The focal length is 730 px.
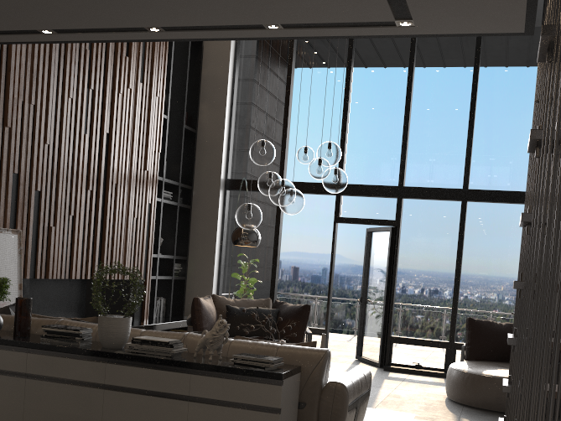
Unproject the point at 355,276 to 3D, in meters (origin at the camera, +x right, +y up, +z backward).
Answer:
(2.85, -2.52, -27.99)

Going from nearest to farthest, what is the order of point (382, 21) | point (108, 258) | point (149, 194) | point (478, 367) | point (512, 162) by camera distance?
1. point (382, 21)
2. point (478, 367)
3. point (108, 258)
4. point (149, 194)
5. point (512, 162)

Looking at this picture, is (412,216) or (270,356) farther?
(412,216)

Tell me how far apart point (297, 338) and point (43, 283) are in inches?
114

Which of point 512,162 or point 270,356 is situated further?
point 512,162

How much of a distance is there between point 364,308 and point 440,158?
243 cm

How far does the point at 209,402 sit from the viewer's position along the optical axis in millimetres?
4274

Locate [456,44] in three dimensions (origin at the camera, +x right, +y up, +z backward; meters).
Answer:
(2.36, 2.20, -10.20)

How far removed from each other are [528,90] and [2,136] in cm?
664

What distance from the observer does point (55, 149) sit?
23.9ft

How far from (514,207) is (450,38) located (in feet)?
8.01

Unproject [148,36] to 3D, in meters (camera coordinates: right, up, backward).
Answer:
(-0.80, 1.05, -4.64)

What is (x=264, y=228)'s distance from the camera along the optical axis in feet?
35.3

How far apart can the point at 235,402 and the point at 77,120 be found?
4.36 m

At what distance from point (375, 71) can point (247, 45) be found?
1948 millimetres

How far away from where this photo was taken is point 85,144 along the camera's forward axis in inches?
306

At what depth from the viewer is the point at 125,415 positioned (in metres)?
4.40

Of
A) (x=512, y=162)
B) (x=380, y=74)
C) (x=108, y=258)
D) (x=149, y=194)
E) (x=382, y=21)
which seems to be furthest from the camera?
(x=380, y=74)

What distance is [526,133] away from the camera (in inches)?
387

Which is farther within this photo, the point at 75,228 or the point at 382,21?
the point at 75,228

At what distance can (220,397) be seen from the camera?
13.9ft

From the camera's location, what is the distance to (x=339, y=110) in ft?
34.7

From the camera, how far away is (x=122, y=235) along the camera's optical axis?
8558 millimetres
